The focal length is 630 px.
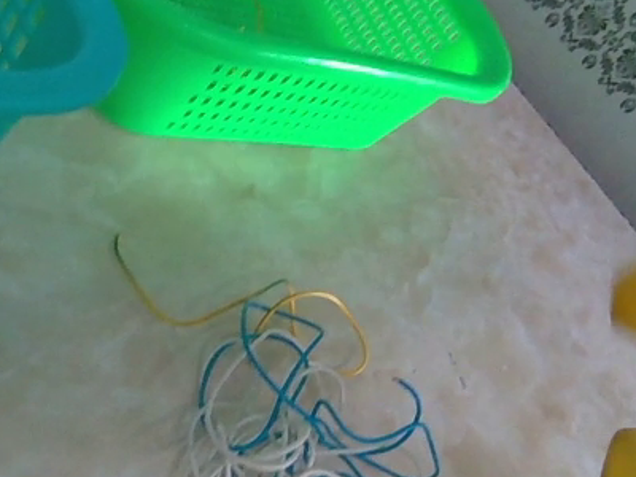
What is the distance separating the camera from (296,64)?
0.830 feet

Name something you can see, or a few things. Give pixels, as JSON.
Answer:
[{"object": "green basket", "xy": [314, 81]}]

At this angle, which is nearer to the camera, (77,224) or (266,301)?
(77,224)

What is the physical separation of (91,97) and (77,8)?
3.5cm

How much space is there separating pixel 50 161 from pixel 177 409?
0.125 m

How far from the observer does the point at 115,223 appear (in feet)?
0.905

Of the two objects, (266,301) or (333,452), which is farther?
(266,301)

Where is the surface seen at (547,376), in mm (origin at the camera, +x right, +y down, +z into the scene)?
(138, 83, 384)

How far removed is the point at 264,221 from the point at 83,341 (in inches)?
4.72

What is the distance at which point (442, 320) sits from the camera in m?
0.361

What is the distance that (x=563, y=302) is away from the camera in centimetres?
44.1

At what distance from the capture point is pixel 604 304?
1.539 feet

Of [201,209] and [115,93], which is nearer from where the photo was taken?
[115,93]

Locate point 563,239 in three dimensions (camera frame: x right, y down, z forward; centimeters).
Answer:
(19.0, 0.1, 49.3)

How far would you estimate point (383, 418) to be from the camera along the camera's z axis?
0.297 meters

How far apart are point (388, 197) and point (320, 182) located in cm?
5.2

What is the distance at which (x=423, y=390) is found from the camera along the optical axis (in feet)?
1.058

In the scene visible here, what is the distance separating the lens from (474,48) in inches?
14.78
